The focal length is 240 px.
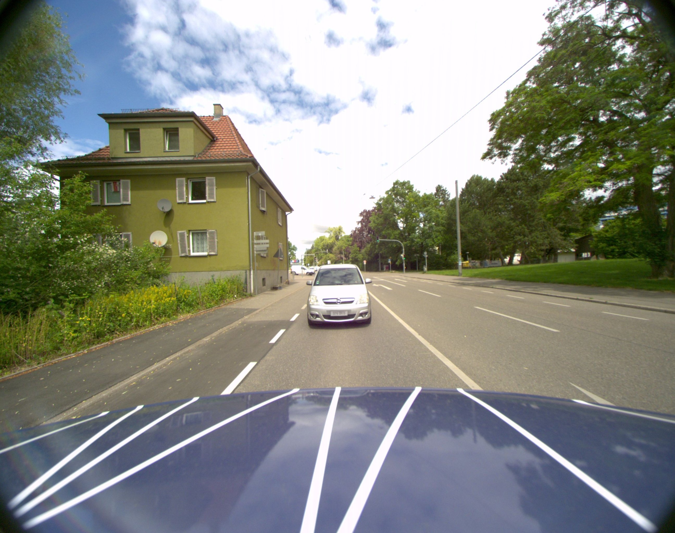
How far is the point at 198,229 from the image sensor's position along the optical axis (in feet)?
40.2

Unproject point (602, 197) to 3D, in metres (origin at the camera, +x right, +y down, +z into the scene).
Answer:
(17.02, -4.63, 15.29)

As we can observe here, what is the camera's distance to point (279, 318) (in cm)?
791

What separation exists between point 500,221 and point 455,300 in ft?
106

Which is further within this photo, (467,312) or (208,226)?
(208,226)

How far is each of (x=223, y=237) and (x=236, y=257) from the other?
1.21 m

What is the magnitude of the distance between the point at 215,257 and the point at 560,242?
48.2 meters

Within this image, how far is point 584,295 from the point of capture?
1027 centimetres

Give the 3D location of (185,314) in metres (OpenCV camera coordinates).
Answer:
(-4.97, 1.46, 7.65)

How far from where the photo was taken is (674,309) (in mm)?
7250

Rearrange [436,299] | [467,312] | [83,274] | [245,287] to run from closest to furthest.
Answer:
[83,274], [467,312], [436,299], [245,287]

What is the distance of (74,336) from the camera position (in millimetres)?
4618

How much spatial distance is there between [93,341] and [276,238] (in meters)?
13.3

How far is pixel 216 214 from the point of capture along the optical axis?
12.2 metres

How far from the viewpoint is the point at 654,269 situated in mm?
11594

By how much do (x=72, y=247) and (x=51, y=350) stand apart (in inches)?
98.5

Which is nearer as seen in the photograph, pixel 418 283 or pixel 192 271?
pixel 192 271

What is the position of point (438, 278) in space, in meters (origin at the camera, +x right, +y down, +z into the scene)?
(10.48, 0.95, 24.97)

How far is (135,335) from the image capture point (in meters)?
5.78

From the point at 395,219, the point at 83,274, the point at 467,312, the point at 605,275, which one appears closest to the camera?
the point at 83,274

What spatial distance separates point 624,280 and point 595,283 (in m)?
1.34

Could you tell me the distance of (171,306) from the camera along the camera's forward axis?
714 centimetres
